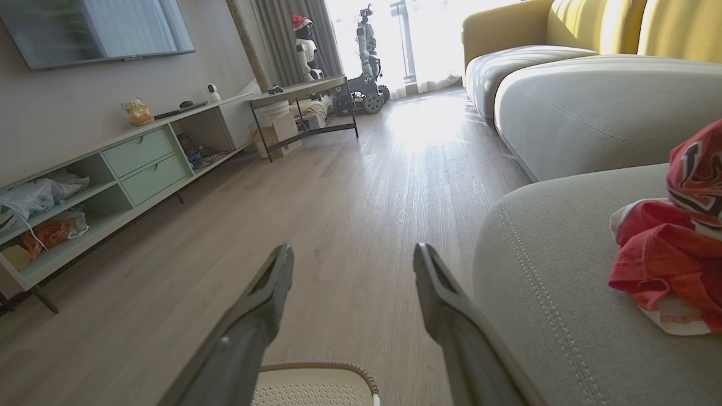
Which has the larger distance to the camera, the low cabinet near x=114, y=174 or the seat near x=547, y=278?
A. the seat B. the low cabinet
B. the low cabinet
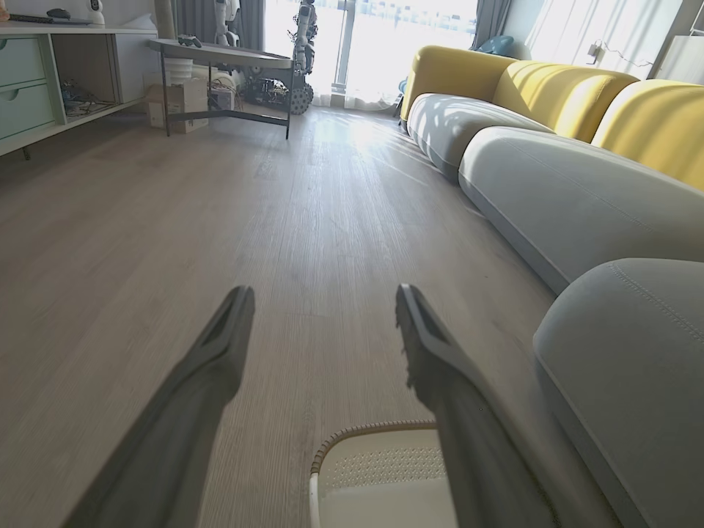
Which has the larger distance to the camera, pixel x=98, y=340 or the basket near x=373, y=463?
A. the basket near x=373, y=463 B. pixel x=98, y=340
B. pixel x=98, y=340
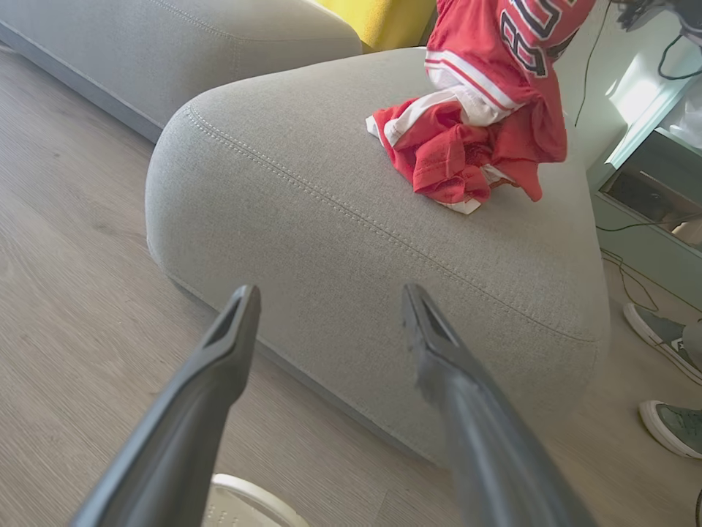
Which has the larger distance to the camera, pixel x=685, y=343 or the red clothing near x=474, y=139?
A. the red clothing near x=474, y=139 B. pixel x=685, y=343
B. pixel x=685, y=343
